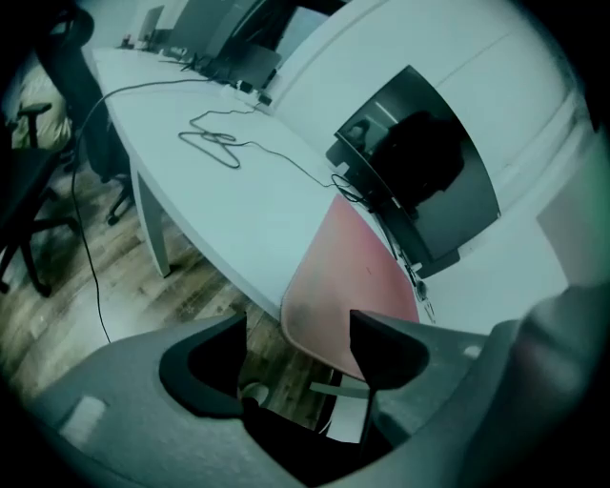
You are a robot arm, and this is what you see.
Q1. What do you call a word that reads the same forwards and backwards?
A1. A palindrome

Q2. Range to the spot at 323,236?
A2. Estimated at 8.4 inches.

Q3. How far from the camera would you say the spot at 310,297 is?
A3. Around 5.4 inches.

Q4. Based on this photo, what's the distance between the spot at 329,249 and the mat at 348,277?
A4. Estimated: 2.0 inches.

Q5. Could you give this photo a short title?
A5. Gripper over an office desk

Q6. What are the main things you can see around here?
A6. Desk, monitors, cables, office chairs, a reddish mat, gripper jaws

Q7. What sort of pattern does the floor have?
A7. It has a wood-grain plank pattern in brownish tones.

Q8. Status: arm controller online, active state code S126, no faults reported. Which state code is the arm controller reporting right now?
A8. The arm controller is reporting state code S126.

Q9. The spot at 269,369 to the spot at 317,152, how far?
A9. 46.1 inches or so.

